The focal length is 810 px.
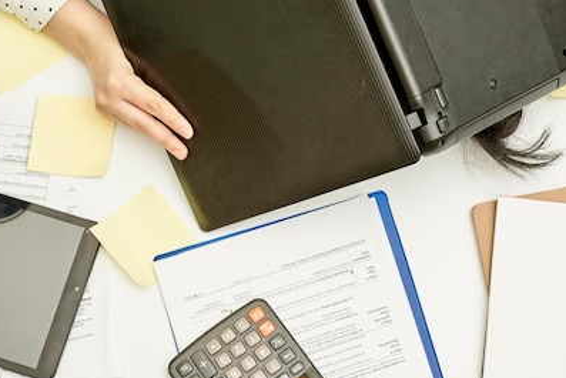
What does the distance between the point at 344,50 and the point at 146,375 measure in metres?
0.39

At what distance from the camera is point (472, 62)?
63cm

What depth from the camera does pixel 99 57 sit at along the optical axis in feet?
2.58

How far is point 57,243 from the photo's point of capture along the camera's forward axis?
0.80 m

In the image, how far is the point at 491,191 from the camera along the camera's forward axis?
0.80 meters

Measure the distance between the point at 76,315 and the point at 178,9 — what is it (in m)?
0.32

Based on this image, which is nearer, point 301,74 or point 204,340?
point 301,74

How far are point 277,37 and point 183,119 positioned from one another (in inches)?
5.9

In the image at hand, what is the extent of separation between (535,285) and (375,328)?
0.52ft

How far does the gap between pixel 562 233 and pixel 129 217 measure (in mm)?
424

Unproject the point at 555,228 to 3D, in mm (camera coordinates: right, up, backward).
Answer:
(265, -39, -781)

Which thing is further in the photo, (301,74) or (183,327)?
(183,327)

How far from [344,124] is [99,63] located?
29cm

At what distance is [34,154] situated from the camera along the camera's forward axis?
810 millimetres

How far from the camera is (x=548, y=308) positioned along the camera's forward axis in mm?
776

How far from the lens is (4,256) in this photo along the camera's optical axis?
2.62 feet

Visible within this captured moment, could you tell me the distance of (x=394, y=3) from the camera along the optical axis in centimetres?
60

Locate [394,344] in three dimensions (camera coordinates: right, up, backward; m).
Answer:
(0.11, -0.15, -0.79)

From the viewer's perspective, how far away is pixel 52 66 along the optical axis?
825mm

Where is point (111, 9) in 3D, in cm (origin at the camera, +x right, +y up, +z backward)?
(-16, 16, -74)

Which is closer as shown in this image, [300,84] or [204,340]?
[300,84]
